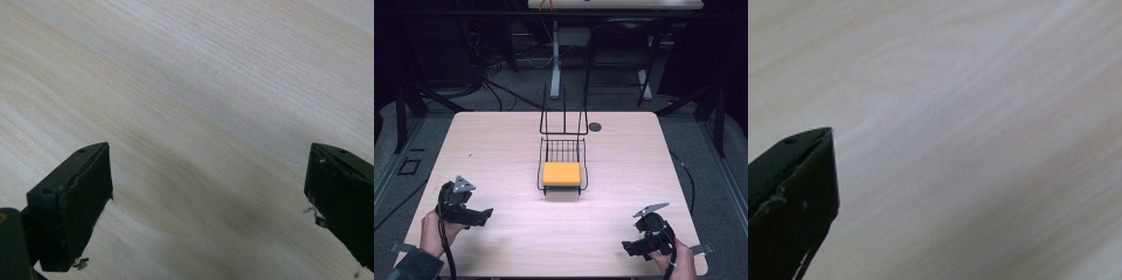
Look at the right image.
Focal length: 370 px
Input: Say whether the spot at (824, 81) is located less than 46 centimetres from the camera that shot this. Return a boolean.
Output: True
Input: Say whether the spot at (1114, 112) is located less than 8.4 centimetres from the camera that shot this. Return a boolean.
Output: False
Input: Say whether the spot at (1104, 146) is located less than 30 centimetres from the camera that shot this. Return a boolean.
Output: True
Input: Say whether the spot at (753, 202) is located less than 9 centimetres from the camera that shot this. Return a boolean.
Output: True
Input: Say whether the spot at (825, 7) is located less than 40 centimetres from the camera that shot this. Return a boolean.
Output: True
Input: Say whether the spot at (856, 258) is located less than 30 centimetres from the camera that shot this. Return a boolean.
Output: True
